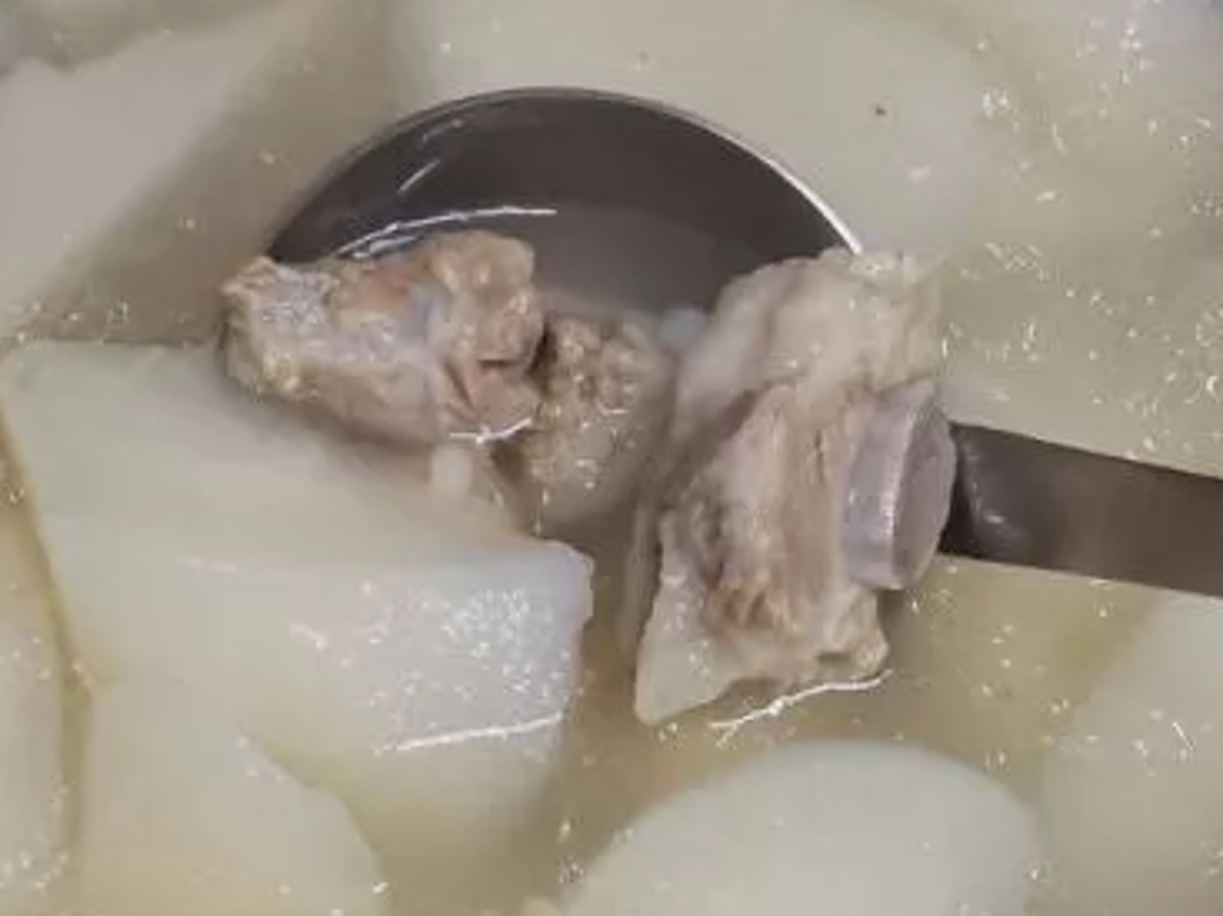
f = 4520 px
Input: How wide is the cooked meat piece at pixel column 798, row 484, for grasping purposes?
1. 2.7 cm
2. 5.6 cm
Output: 1.
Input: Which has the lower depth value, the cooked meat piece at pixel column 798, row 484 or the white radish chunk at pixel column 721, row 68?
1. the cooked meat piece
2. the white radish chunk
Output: 1.
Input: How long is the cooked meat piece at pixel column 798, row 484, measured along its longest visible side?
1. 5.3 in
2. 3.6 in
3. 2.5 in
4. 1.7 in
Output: 4.
